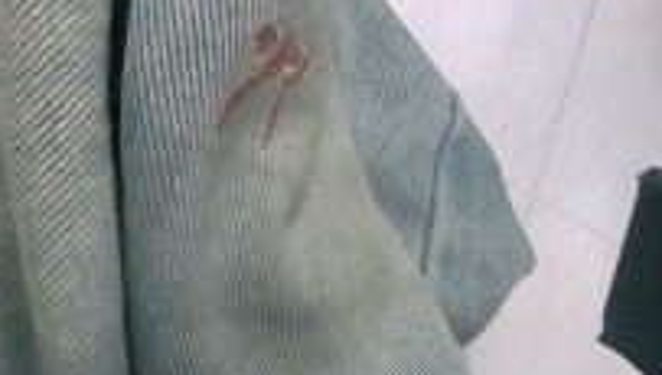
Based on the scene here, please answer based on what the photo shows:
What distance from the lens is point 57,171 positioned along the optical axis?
0.258 feet

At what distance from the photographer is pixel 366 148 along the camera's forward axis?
0.539 feet

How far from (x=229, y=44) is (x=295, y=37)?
13 millimetres

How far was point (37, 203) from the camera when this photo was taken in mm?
79

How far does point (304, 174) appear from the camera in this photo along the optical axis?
114mm

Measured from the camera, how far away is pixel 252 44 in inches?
3.54

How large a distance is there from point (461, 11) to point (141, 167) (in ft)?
0.741

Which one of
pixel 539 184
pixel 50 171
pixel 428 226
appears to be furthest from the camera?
pixel 539 184

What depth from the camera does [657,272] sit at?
0.295ft

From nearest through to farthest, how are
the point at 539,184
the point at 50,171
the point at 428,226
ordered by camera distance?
1. the point at 50,171
2. the point at 428,226
3. the point at 539,184

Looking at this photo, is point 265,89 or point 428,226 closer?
point 265,89

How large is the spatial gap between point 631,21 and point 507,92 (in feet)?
0.255

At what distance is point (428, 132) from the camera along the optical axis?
6.67 inches

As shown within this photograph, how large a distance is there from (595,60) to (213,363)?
0.245m

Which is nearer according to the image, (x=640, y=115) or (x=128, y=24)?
(x=128, y=24)

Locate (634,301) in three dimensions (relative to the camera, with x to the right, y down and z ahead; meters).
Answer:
(0.037, 0.014, 0.093)

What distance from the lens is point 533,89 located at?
282mm

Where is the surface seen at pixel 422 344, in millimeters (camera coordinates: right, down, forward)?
(16, 29, 134)

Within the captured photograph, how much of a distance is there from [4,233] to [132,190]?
20 mm

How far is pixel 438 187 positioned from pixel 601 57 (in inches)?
6.52

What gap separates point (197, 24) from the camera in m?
0.084

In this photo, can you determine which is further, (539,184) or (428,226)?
(539,184)

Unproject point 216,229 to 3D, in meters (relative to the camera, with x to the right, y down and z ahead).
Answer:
(-0.016, 0.006, 0.096)
